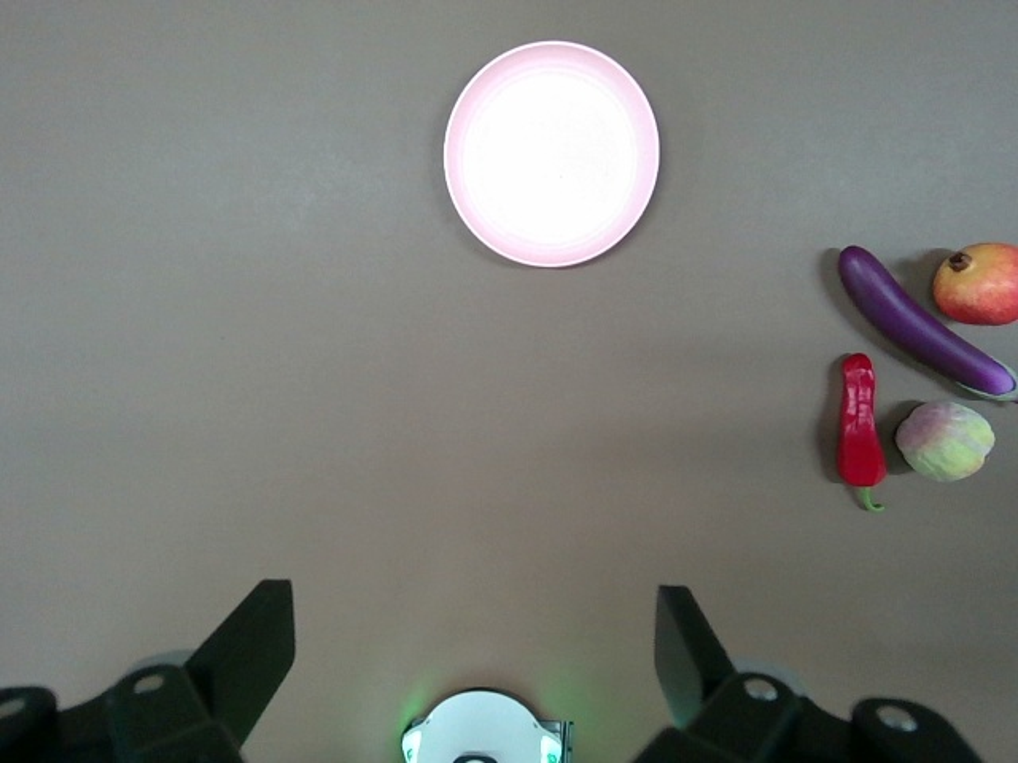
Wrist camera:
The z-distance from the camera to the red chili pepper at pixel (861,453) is 24.3 inches.
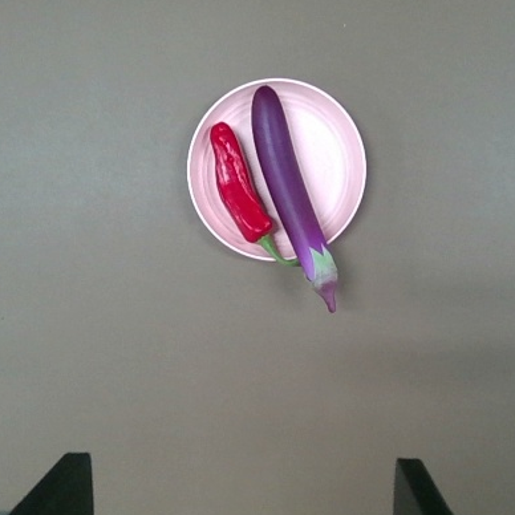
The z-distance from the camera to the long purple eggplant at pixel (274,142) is 21.6 inches.
